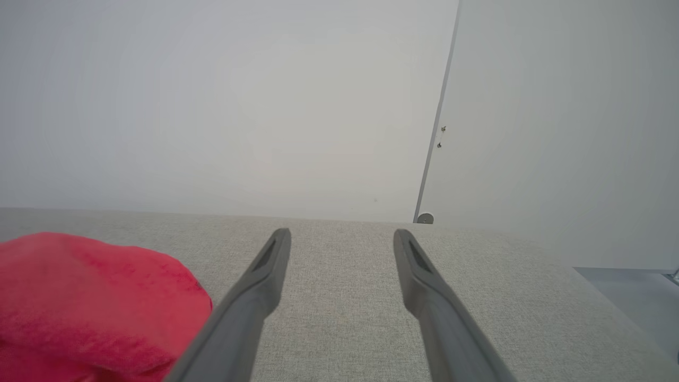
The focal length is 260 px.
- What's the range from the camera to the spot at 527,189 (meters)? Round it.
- Approximately 0.66 m.
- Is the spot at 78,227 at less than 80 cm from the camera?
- Yes.
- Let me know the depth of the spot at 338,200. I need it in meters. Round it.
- Approximately 0.60 m.
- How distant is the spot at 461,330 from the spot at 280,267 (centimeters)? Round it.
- Approximately 6 cm.
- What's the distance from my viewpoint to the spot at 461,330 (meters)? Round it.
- Approximately 0.06 m.
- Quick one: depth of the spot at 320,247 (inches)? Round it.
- Approximately 13 in.
